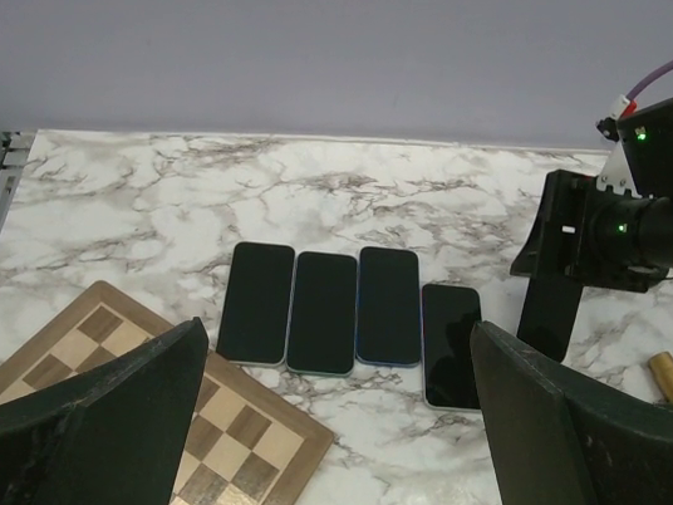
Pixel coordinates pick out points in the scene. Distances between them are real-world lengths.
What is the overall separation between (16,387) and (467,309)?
0.45m

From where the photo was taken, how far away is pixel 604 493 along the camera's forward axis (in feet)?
0.22

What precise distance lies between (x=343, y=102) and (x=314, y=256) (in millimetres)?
228

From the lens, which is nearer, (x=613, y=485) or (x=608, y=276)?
(x=613, y=485)

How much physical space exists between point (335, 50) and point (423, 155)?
195 millimetres

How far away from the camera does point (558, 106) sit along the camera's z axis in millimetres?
694

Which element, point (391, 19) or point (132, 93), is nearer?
point (391, 19)

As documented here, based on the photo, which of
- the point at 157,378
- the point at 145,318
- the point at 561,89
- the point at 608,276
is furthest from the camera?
the point at 561,89

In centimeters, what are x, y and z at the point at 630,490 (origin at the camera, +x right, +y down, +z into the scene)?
(3.9, 3.1, 6.1)

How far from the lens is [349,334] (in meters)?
0.52

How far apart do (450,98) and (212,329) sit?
0.43 metres

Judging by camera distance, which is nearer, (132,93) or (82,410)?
(82,410)

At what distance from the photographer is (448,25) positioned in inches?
23.02

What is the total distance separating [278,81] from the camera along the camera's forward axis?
631 mm

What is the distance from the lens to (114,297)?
1.640 ft

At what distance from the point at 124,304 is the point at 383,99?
412 mm

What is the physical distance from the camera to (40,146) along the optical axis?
0.64 m

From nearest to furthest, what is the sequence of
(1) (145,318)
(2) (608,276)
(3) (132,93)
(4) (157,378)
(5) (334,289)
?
(4) (157,378), (2) (608,276), (1) (145,318), (5) (334,289), (3) (132,93)

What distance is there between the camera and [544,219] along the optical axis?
0.45 meters

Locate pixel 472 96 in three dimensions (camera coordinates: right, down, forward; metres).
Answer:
(0.187, -0.214, 0.672)

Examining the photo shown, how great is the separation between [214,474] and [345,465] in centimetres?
12.0

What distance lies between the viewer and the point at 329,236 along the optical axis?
23.81 inches

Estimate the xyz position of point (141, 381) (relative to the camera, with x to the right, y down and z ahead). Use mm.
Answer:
(-42, 28, 107)
